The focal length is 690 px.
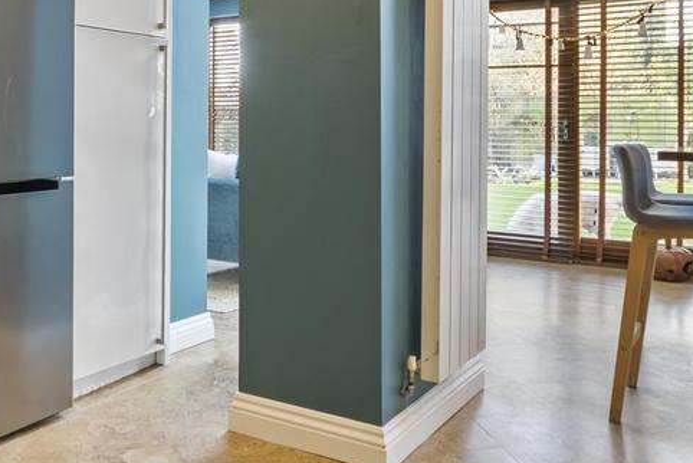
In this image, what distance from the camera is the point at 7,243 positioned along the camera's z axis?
2132 mm

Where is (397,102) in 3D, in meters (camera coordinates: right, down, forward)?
(0.16, -0.40, 2.07)

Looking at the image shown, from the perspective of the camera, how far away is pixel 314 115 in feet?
6.89

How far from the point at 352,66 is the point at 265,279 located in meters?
0.75

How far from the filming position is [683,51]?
15.7 ft

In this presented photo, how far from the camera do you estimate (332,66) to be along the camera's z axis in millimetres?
2045

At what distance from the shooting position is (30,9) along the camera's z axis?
209 centimetres

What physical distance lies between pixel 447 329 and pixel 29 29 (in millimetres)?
1635

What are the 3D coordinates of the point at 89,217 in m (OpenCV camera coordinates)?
(-0.95, -0.06, 2.53)

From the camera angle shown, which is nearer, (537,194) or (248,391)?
(248,391)

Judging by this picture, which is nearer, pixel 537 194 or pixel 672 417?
pixel 672 417

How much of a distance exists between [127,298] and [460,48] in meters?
1.60

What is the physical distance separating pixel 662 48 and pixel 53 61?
4250mm

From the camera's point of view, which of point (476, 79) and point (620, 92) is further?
point (620, 92)

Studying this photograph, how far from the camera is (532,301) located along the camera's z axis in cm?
419

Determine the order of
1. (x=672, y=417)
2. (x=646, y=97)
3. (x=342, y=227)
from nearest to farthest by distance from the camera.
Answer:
(x=342, y=227)
(x=672, y=417)
(x=646, y=97)

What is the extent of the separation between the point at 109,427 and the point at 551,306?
2584mm

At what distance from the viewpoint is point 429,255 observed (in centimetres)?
215

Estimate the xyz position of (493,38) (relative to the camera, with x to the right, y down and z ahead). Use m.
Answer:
(1.20, -1.59, 5.46)

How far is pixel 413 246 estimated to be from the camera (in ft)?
7.38

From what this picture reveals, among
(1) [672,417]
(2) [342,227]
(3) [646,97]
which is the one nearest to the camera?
(2) [342,227]

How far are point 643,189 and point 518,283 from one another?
2.33 m

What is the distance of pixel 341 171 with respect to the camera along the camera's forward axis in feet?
6.82
